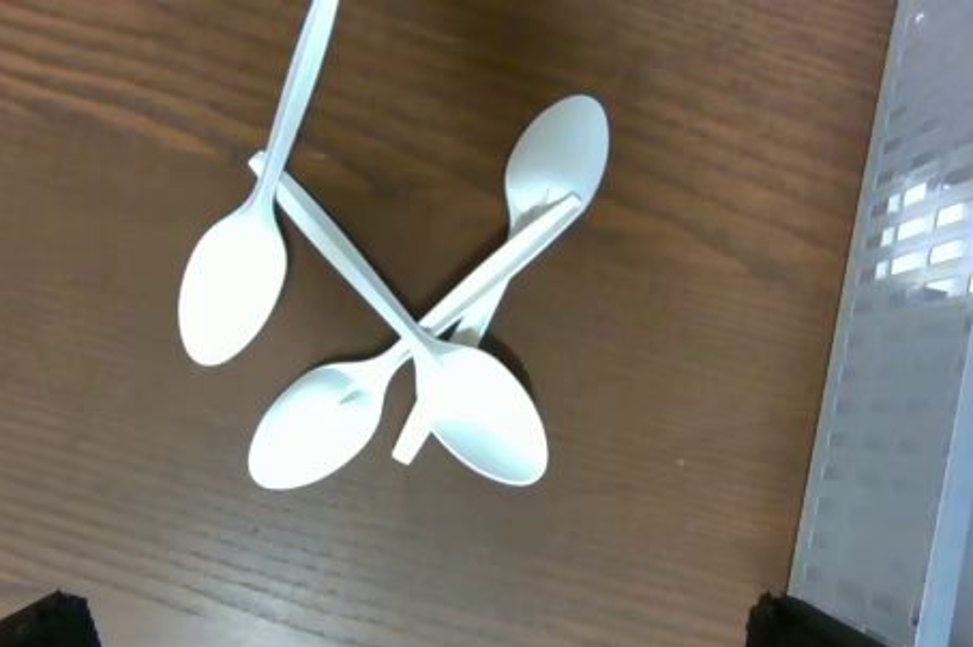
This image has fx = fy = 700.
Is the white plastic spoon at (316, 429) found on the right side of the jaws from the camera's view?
No.

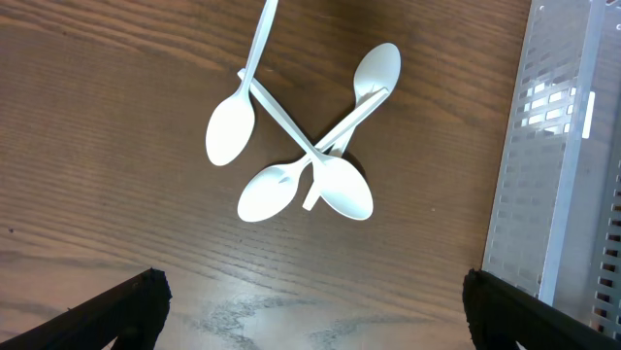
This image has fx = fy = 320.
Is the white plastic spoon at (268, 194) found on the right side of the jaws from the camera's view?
No.

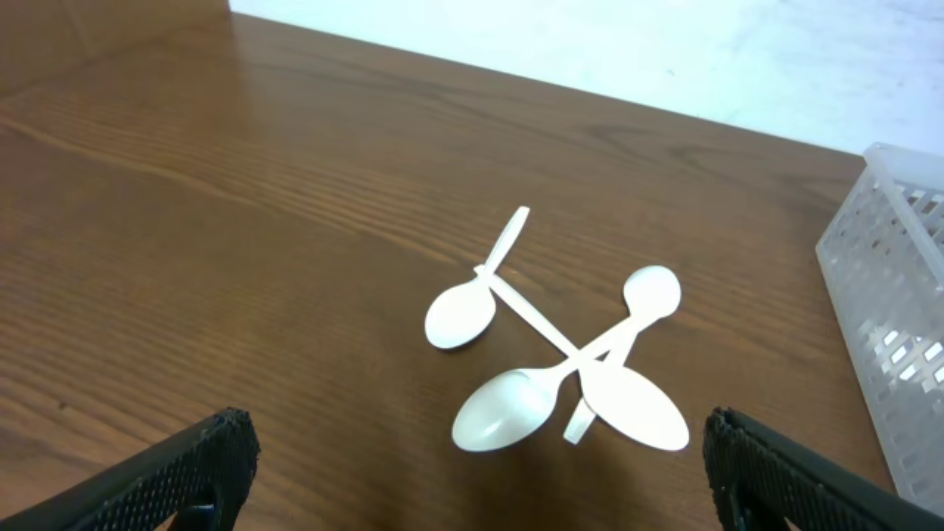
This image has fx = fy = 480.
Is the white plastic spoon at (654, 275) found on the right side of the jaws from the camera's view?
Yes.

